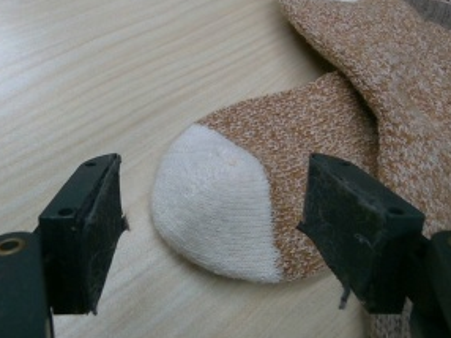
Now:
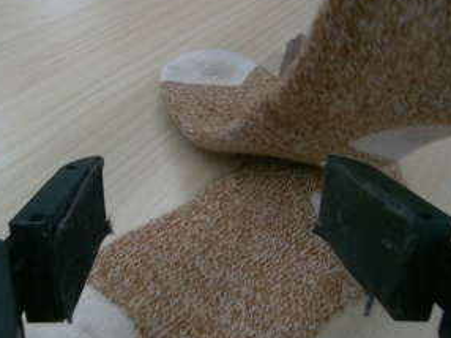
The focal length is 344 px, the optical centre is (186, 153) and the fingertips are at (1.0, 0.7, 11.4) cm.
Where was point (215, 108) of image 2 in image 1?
[340, 17]
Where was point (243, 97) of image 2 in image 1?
[366, 11]
